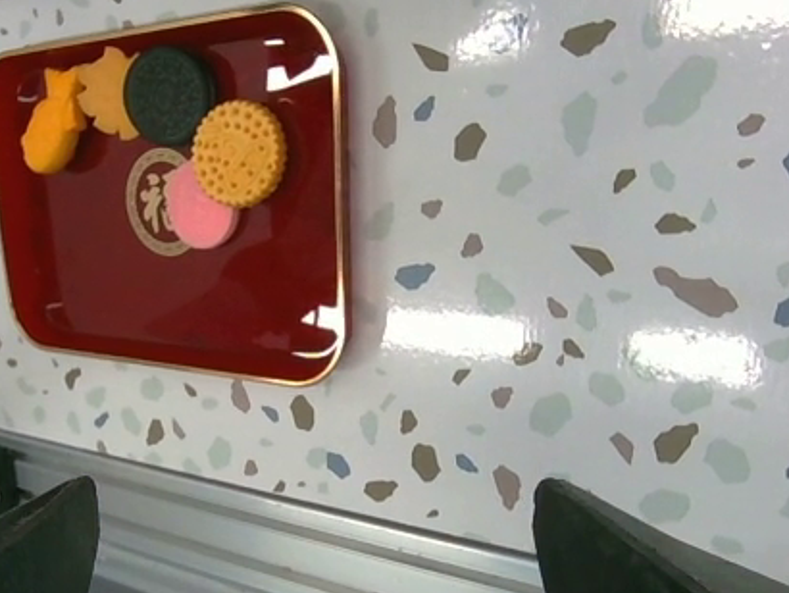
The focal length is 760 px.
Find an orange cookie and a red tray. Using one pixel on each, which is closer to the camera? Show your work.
Orange cookie: at (239, 153), depth ≈ 34.9 cm
Red tray: at (102, 278), depth ≈ 44.2 cm
Comparison: 34.9 < 44.2
Answer: orange cookie
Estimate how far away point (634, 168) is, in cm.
28.0
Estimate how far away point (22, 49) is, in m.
0.403
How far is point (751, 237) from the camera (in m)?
0.266
